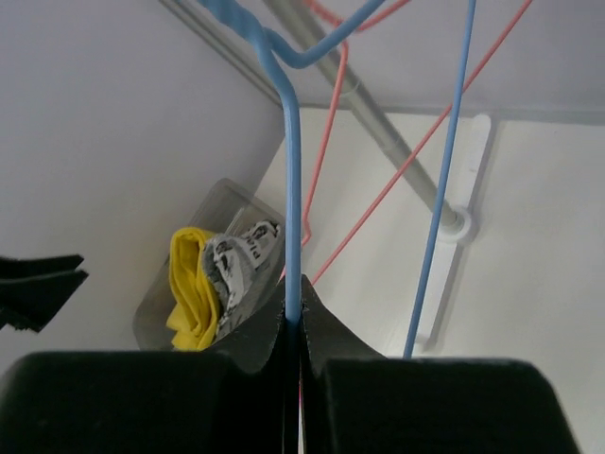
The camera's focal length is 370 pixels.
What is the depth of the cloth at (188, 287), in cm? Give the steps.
True size ≈ 8.0 cm
Edges: (171, 287), (213, 289)
Size in the image = √((213 − 171)² + (289 − 287)²) = 42 px
Depth = focal length × true size ÷ size in the image = 370 × 8.0 ÷ 42 = 70.5 cm
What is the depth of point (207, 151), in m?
0.886
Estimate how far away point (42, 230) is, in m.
0.713
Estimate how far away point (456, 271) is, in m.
0.524
